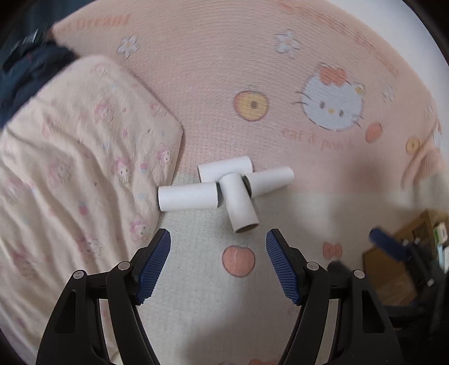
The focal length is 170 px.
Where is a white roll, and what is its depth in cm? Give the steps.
Pixel: (211, 171)
Edges: (199, 175), (251, 163)
Apparent size = √((251 − 199)² + (175 − 163)²) = 53 px
Real size ≈ 10.3 cm
Depth = focal length × real size ÷ apparent size = 170 × 10.3 ÷ 53 = 33.0 cm
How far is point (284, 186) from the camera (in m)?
0.342
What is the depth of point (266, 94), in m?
0.287
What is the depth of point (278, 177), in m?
0.343
